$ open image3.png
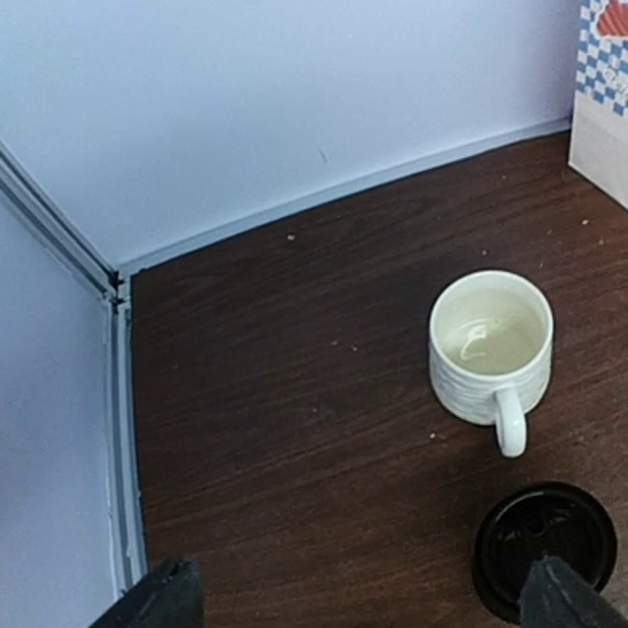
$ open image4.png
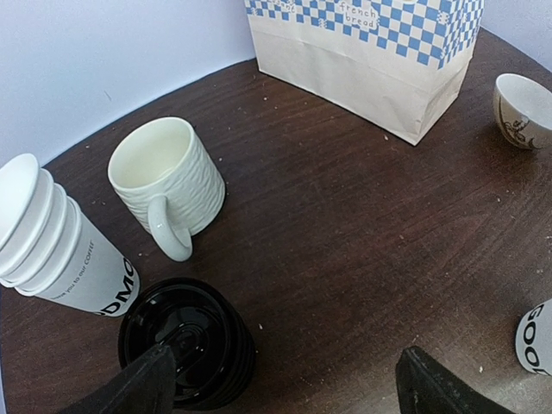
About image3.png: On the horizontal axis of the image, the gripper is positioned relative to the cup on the left.
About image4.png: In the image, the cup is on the left.
